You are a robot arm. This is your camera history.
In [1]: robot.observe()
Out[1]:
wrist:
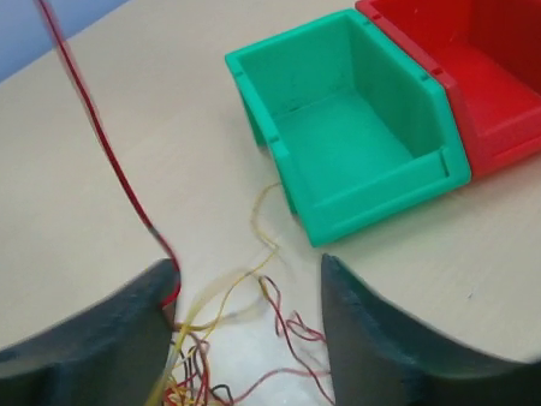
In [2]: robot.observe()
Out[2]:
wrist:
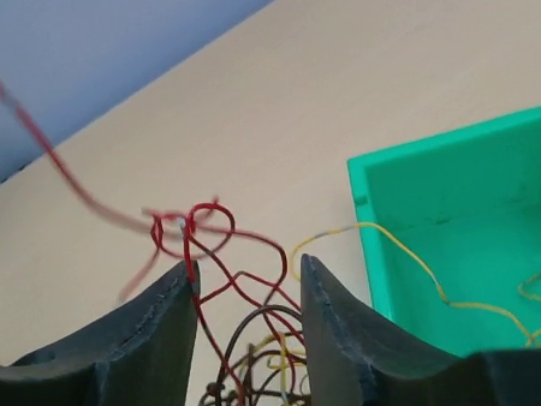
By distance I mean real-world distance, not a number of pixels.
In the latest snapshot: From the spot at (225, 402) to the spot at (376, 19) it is forty-one centimetres.
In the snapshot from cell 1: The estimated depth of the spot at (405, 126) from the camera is thirty-seven centimetres.
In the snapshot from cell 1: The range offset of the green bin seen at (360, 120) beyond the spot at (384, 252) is nine centimetres.
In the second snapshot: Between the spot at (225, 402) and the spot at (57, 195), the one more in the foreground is the spot at (225, 402).
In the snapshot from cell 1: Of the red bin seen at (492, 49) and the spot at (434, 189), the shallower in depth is the spot at (434, 189).
